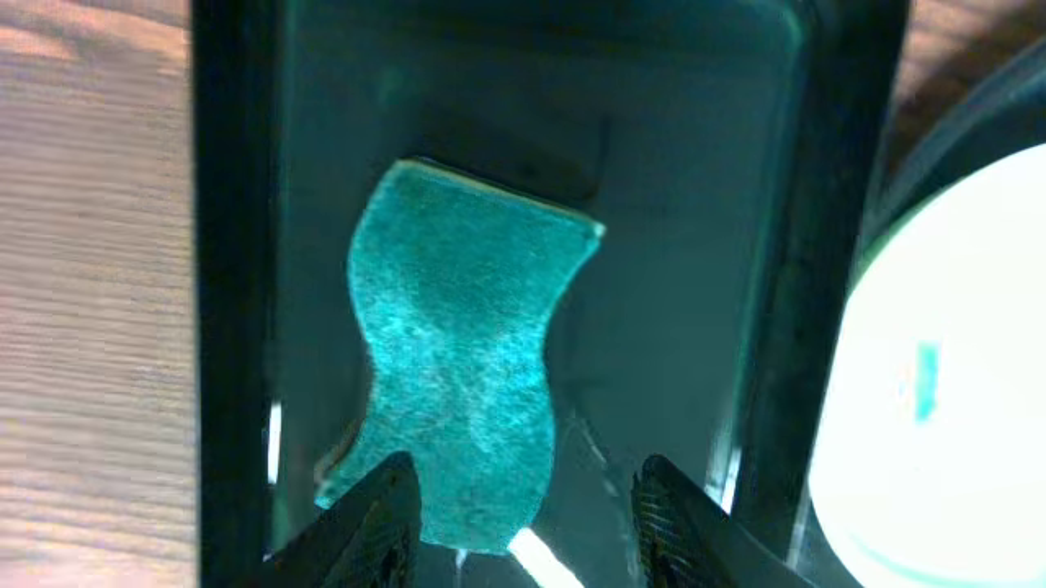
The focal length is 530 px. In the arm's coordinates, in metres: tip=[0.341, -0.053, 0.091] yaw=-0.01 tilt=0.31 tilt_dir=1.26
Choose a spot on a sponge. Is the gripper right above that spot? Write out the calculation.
Sponge: at (466, 351)
Going straight down, the gripper lands at: (502, 363)
Error right in the image ≈ -0.011 m
Error up in the image ≈ 0.005 m
Image right, in the arm's axes = (cos(yaw), sin(yaw)) = (cos(-0.01), sin(-0.01)) = (1.000, -0.010)
Image up, in the arm's axes = (-sin(yaw), cos(yaw)) = (0.010, 1.000)
Move = error right × image right + error up × image up = -0.011 × (1.000, -0.010) + 0.005 × (0.010, 1.000) = (-0.011, 0.005) m
New position = tip + move = (0.341, -0.053) + (-0.011, 0.005) = (0.330, -0.048) m
Distance to move = √((-0.011)² + 0.005²) = 0.012 m
Lined up (within 0.02 m)? 0.012 < 0.02, so yes
